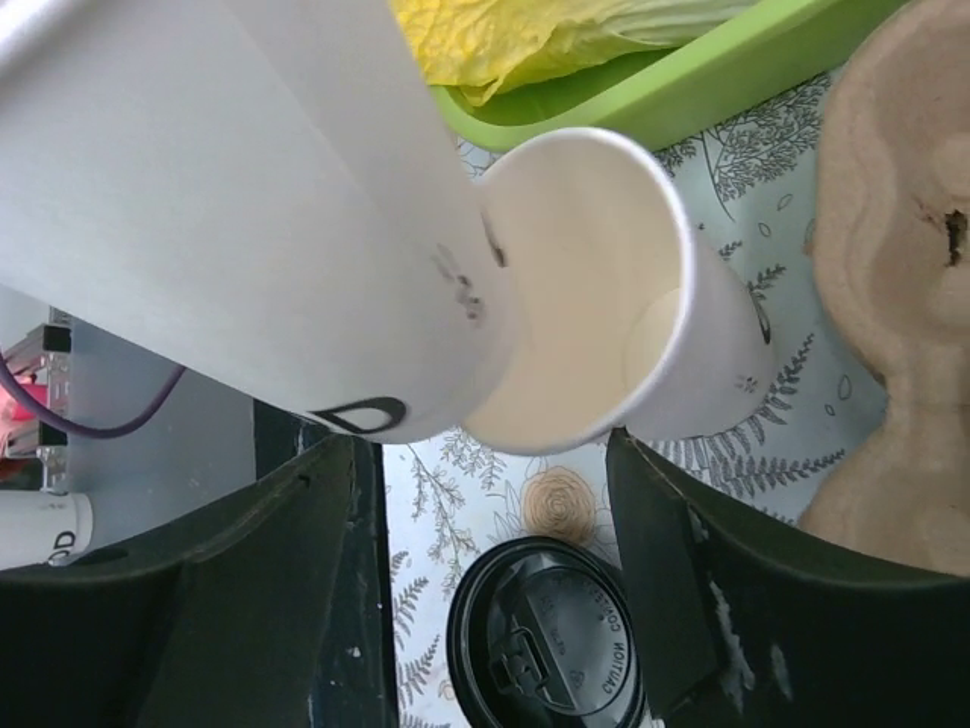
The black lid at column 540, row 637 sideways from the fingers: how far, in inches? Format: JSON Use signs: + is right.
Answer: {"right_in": 1.0}
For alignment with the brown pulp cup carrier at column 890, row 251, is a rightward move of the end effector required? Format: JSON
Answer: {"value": true}
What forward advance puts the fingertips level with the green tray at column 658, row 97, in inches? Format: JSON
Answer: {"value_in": 4.0}
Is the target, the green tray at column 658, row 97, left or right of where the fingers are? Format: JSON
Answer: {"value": "right"}
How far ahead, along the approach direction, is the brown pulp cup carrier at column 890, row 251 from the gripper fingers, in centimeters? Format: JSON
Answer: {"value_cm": 4.1}
